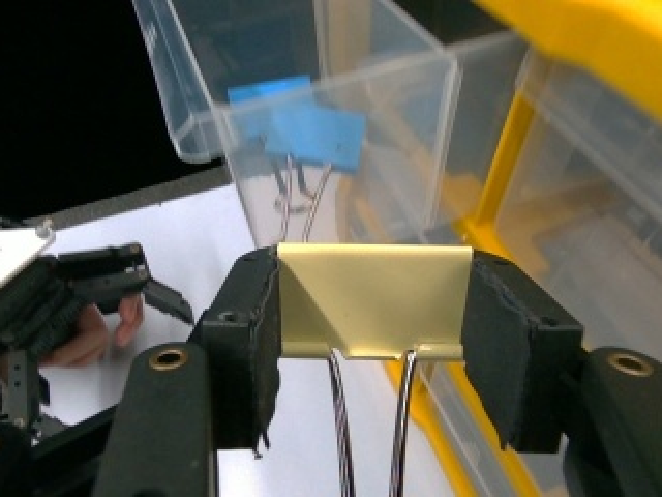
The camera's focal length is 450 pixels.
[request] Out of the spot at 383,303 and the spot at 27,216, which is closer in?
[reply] spot at 383,303
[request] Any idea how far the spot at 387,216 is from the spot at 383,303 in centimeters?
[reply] 9.0
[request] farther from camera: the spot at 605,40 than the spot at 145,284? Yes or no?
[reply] no
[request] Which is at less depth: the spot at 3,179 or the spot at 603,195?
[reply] spot at 603,195
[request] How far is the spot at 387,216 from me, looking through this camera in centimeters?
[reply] 17.3
